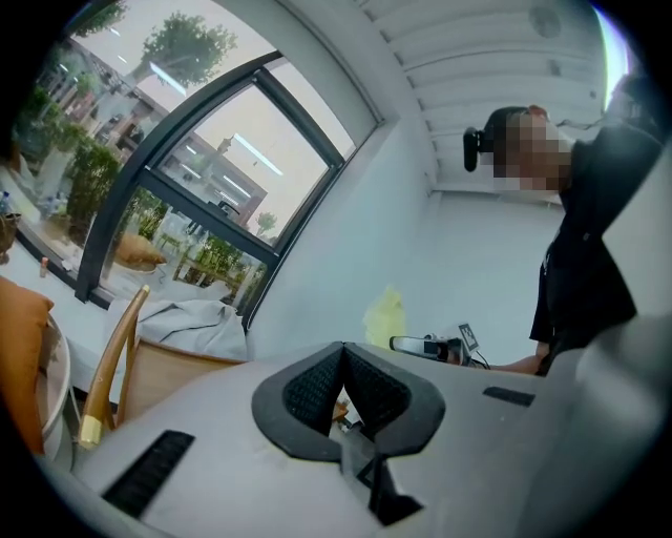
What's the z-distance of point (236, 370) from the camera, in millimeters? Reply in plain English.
The estimated depth of point (236, 370) from the camera is 63 mm.
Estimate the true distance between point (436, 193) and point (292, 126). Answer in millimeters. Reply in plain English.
The distance separating point (436, 193) and point (292, 126) is roughly 1745 mm.
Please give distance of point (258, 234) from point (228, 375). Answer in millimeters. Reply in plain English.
The 3D distance between point (258, 234) and point (228, 375) comes to 923 mm.
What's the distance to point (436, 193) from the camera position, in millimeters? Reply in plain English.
The distance from the camera to point (436, 193) is 1676 mm.
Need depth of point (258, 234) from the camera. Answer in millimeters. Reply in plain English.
The distance between the lens and point (258, 234) is 852 mm.
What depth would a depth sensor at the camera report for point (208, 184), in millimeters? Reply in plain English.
The depth of point (208, 184) is 603 mm.
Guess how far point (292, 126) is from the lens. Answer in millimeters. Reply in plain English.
The scene depth at point (292, 126) is 775 mm.
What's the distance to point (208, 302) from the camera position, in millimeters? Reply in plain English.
Point (208, 302) lies at roughly 678 mm from the camera.
